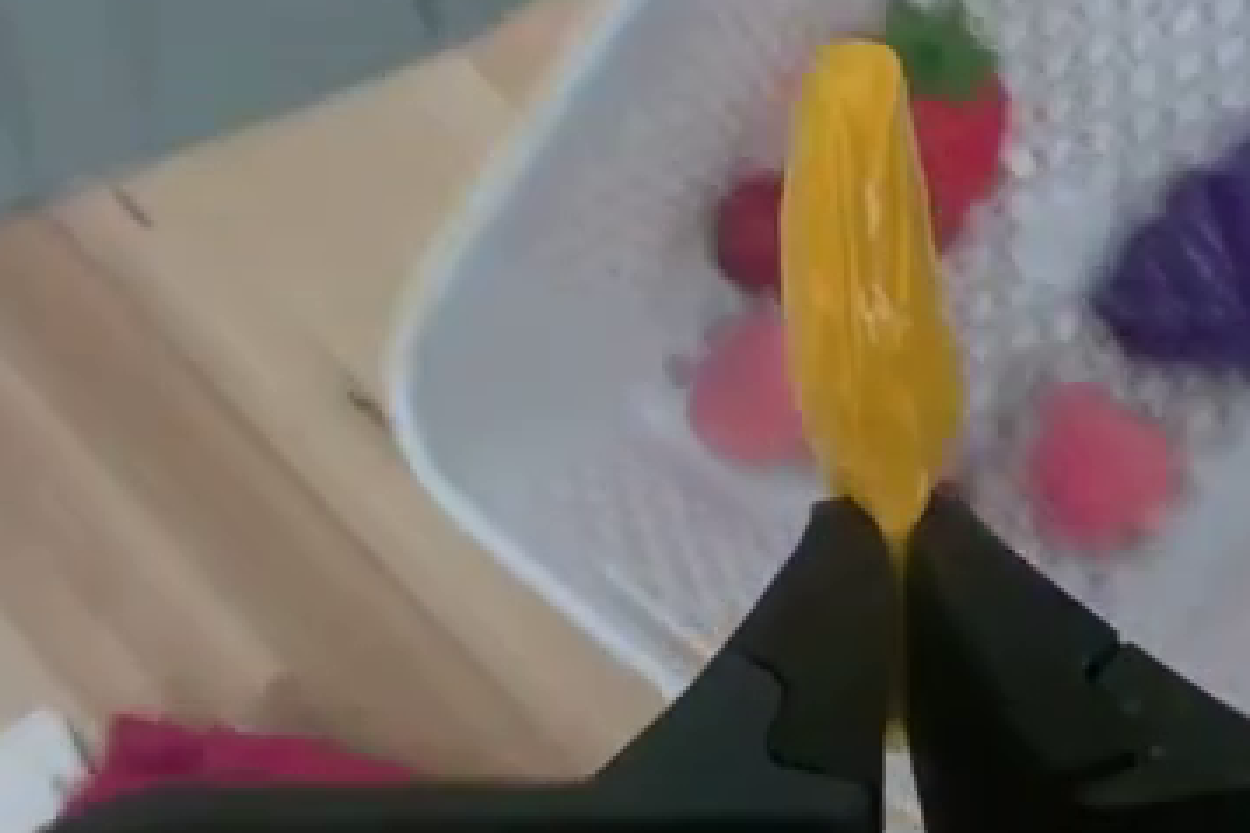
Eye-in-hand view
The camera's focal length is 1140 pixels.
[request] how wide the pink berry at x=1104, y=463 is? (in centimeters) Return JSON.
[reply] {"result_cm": 2.7}
